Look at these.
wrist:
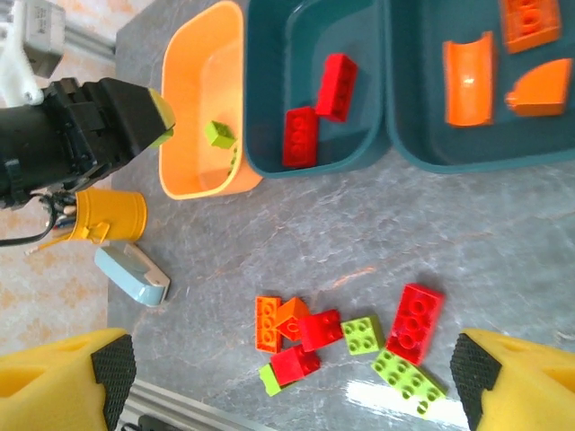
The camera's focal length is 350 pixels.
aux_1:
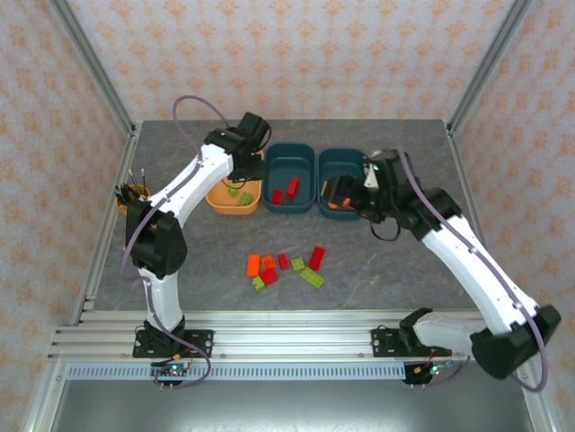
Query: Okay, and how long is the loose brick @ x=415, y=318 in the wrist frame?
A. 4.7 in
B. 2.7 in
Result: B.
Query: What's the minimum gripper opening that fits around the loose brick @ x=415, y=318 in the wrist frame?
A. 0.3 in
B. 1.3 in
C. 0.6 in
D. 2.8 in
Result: B.
